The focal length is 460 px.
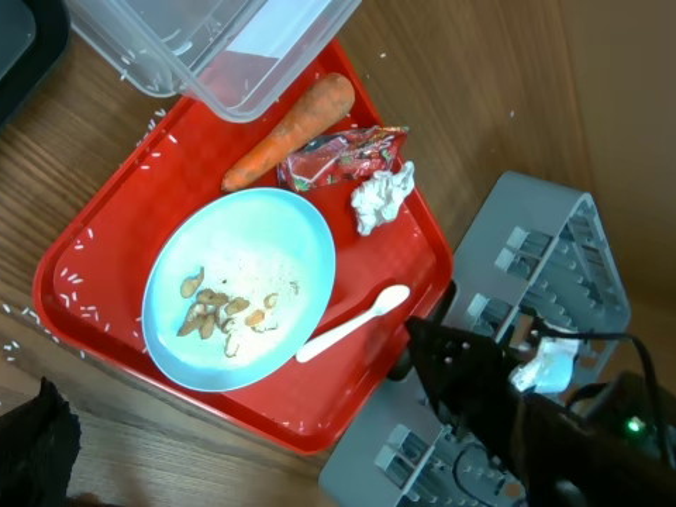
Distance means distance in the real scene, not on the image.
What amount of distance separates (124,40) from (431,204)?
37.7cm

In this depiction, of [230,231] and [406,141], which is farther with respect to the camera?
[406,141]

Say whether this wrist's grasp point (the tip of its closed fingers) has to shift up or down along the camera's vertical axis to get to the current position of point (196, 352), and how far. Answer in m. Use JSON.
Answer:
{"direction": "down", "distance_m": 0.050}

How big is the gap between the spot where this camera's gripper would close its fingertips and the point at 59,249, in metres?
0.255

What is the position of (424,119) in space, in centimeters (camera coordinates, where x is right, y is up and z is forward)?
(8.9, 13.9, 48.4)

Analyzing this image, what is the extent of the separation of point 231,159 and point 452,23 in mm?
277

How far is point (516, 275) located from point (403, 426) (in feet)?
0.731

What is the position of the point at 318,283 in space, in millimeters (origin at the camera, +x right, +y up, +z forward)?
(-19, -29, 436)

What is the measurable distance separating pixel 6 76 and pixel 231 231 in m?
0.179

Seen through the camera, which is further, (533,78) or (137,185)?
(533,78)

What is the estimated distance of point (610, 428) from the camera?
327 mm

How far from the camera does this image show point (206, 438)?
1.412 ft

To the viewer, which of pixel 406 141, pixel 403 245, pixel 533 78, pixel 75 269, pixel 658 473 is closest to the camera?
pixel 658 473

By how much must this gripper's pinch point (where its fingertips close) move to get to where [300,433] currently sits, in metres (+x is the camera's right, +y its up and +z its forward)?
(-0.033, -0.172, 0.427)

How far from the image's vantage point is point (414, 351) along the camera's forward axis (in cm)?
44.3

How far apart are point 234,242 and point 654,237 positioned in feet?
2.663

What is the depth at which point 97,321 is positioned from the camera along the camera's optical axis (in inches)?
12.46

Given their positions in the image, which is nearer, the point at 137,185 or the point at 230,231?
the point at 137,185

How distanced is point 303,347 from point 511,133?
1.255 feet

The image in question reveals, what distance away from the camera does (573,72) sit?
2.125 feet

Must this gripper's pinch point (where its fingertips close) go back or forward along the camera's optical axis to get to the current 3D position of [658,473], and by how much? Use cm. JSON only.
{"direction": "back", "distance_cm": 2.9}

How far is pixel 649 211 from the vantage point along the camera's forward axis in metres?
0.811

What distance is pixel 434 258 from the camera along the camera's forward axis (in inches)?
22.79

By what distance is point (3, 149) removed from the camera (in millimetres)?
248

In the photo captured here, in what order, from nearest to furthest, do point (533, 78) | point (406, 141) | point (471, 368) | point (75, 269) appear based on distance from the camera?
1. point (75, 269)
2. point (471, 368)
3. point (406, 141)
4. point (533, 78)

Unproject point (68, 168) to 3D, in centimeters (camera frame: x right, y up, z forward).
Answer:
(-17.0, 5.4, 27.4)

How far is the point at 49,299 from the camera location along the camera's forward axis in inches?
11.26
